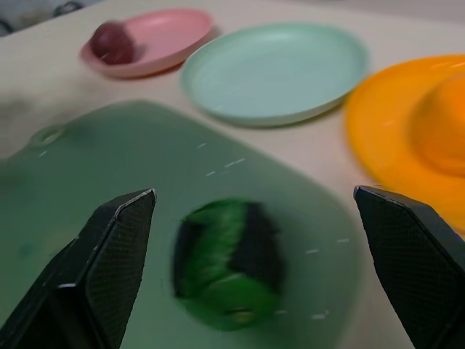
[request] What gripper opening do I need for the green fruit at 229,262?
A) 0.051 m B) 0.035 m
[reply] A) 0.051 m
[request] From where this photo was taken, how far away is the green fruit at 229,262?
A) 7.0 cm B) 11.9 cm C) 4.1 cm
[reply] B) 11.9 cm
